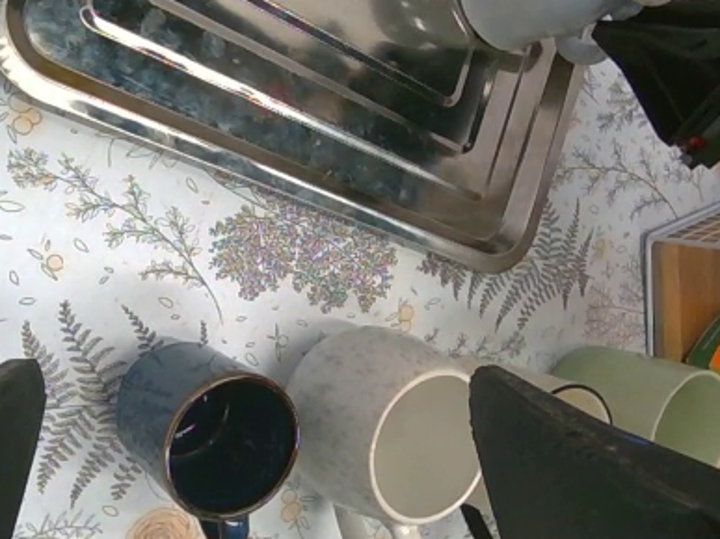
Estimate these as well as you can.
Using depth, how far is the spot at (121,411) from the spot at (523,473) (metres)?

around 0.255m

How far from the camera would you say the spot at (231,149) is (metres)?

around 0.363m

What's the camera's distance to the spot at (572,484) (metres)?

around 0.104m

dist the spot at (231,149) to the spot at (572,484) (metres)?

around 0.289m

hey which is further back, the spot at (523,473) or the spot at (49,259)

the spot at (49,259)

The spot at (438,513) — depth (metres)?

around 0.362m

